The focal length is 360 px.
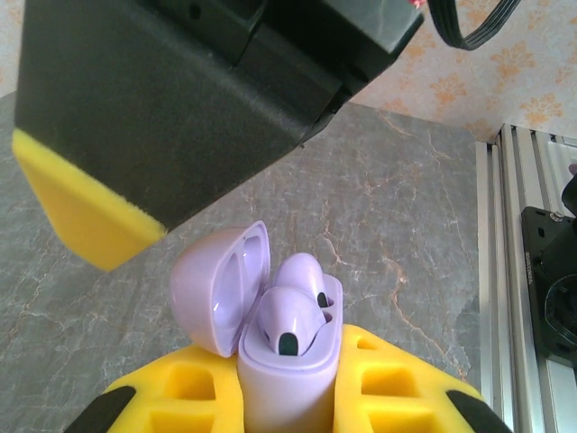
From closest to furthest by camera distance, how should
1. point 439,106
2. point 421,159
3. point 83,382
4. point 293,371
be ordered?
point 293,371 < point 83,382 < point 421,159 < point 439,106

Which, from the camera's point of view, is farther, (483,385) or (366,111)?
(366,111)

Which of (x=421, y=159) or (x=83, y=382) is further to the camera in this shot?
(x=421, y=159)

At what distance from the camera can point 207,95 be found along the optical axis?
64 mm

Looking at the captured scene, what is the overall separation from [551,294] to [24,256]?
20.37 inches

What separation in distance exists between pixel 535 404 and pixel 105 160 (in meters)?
0.352

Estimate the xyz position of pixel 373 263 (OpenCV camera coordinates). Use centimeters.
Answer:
(9.2, 4.8, 36.6)

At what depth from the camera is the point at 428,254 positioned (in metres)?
0.380

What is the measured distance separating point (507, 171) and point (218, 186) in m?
0.544

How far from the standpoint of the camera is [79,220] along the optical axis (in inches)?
3.14

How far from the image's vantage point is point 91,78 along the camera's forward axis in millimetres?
64

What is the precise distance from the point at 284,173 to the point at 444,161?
23.2 cm

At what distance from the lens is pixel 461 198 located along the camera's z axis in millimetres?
447

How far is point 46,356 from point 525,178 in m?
0.587

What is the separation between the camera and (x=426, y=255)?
37.9cm

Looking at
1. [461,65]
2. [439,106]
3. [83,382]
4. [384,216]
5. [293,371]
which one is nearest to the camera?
[293,371]

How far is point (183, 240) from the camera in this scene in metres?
0.371

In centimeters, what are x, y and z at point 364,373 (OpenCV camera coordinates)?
(1.6, 3.0, 6.8)

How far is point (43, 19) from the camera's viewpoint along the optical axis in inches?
2.43

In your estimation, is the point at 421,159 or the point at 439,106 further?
the point at 439,106

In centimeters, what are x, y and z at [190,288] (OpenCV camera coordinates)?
(-1.8, 1.3, 6.7)

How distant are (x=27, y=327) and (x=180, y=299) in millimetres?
311

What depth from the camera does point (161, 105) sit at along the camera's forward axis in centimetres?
6.5
